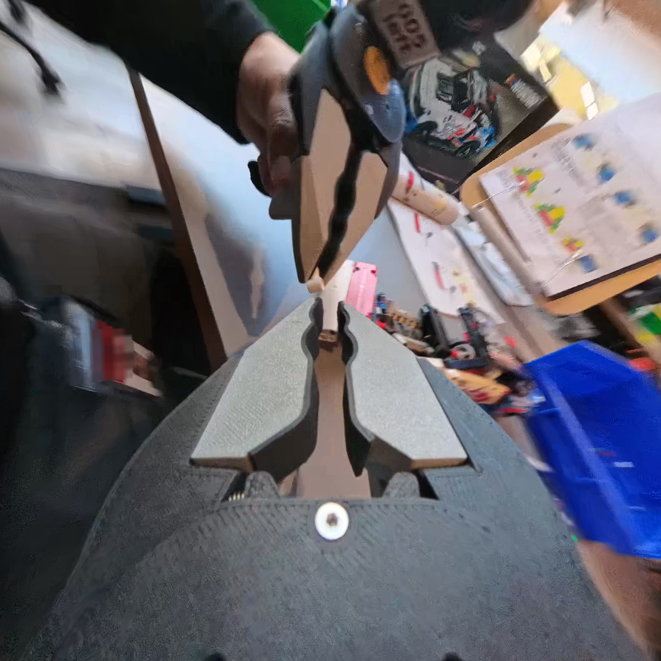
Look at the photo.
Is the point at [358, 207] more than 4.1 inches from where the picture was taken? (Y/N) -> Y.
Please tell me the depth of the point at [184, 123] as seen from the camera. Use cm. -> Around 28.7 centimetres.
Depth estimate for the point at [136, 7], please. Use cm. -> Around 18.5 centimetres.
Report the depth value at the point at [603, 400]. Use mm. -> Around 503 millimetres.
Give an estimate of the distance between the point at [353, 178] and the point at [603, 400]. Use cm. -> Around 62.5 centimetres.
